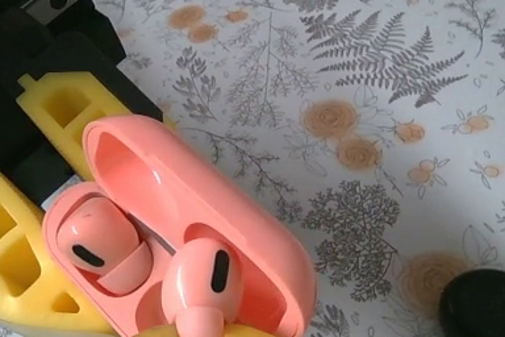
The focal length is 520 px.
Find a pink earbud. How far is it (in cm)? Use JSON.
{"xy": [101, 241], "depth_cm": 10.9}
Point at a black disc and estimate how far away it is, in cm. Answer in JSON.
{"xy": [496, 319], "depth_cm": 24.2}
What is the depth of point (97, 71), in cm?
15.4
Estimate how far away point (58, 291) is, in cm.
11.9
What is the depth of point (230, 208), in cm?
9.6
